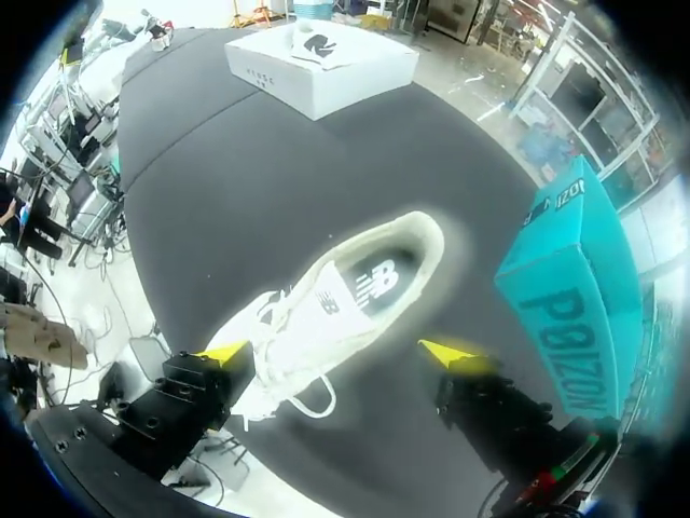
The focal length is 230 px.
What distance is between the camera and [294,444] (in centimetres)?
20.8

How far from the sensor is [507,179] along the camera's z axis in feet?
1.08

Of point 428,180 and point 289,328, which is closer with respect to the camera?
point 289,328

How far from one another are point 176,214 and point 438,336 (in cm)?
41.4

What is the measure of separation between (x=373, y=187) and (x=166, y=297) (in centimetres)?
33.4

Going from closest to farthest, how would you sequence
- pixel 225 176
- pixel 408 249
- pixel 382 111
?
pixel 408 249, pixel 225 176, pixel 382 111

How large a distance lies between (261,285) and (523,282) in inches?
13.05

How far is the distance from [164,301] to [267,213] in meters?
0.20

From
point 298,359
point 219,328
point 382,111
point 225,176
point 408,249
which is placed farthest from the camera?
point 382,111

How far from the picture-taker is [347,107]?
1.172ft

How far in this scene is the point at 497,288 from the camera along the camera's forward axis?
0.884ft

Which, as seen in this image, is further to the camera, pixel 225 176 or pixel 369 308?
pixel 225 176

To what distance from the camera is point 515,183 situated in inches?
12.96

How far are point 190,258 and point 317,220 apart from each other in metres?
0.19

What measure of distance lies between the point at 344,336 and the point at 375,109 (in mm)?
406

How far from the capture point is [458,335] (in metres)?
0.25

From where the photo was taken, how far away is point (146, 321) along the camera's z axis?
0.91 metres

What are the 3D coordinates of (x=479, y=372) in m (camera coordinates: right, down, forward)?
(0.053, 0.042, 0.066)

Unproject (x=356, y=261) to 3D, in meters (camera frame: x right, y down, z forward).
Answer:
(0.018, 0.000, 0.222)

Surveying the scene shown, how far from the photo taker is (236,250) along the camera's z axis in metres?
0.27

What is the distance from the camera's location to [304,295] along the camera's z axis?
0.16 metres

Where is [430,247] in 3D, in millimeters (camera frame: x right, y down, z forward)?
(74, -11, 172)

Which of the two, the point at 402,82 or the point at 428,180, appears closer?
the point at 428,180
